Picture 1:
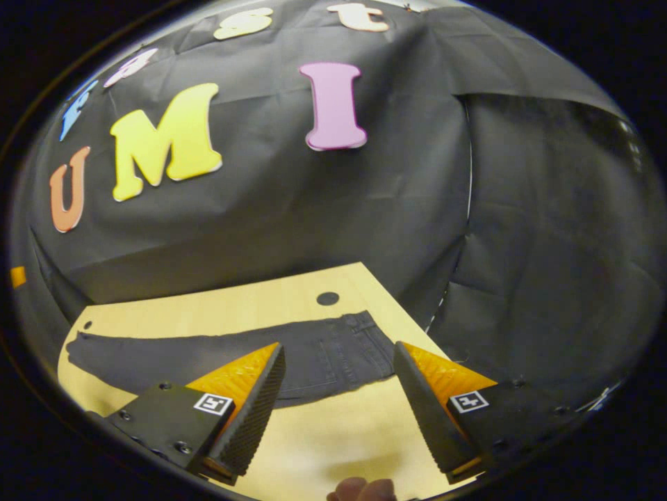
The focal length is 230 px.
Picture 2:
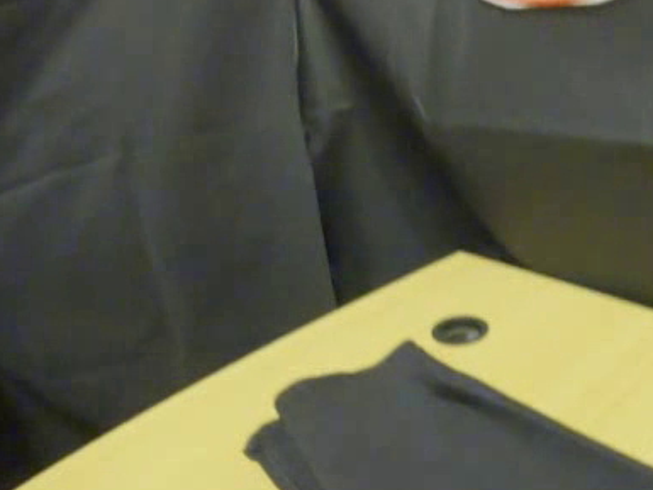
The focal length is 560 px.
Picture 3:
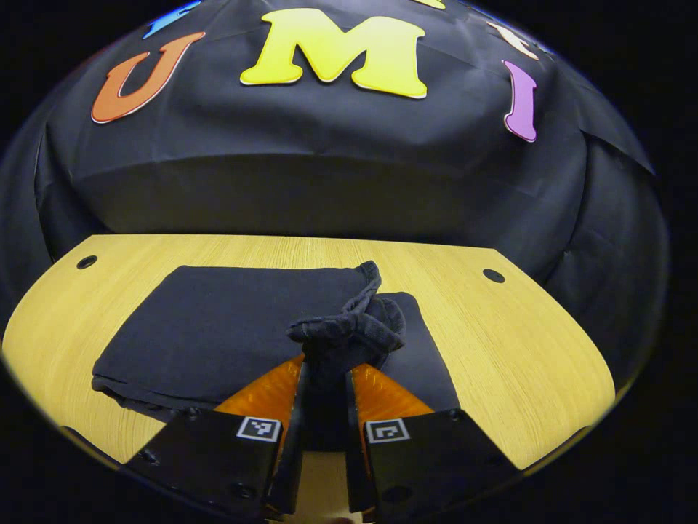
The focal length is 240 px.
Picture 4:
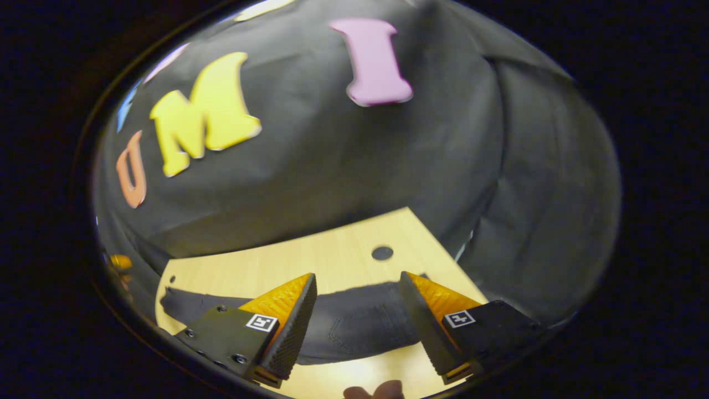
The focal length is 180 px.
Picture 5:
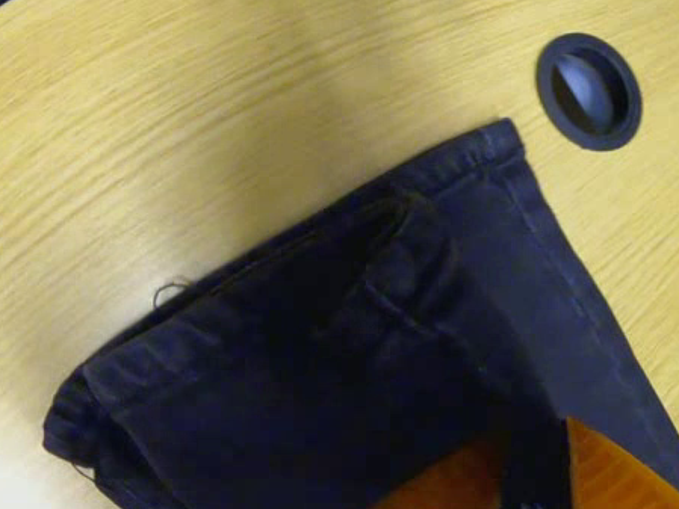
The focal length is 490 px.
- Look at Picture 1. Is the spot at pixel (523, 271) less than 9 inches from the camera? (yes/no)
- no
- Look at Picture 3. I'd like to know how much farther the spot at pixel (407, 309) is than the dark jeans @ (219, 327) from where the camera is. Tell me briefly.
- The range offset of the spot at pixel (407, 309) beyond the dark jeans @ (219, 327) is 3.2 inches.
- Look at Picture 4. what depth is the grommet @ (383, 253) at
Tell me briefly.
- Measured from the camera, the grommet @ (383, 253) is 16.8 inches away.
